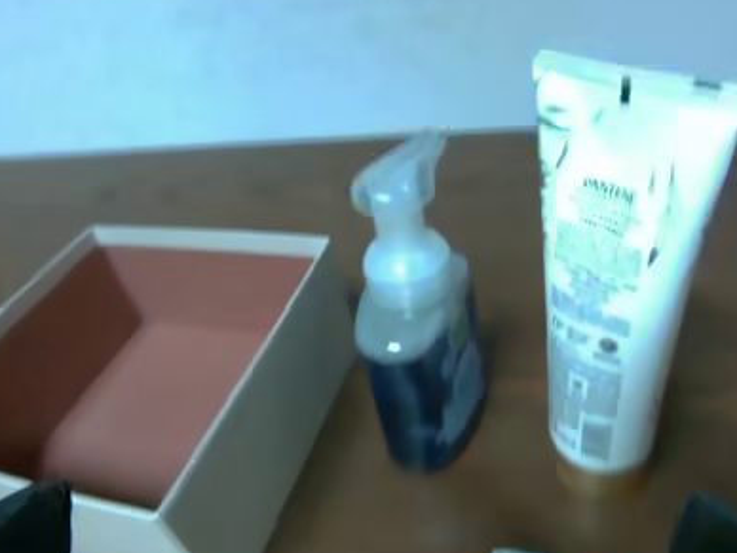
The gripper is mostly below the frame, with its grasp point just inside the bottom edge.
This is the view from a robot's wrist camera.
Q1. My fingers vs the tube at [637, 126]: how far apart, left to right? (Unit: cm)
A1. Compared with the fingertips, the tube at [637, 126] sits off to the side by 8.3 cm right.

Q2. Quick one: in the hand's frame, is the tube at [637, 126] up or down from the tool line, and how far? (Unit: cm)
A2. The up/down offset of the tube at [637, 126] from the tool axis, in the gripper's own frame, is 4.5 cm up.

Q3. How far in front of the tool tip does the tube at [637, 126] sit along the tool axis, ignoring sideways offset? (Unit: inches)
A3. The approach depth from the fingertips to the tube at [637, 126] is about 5.0 in.

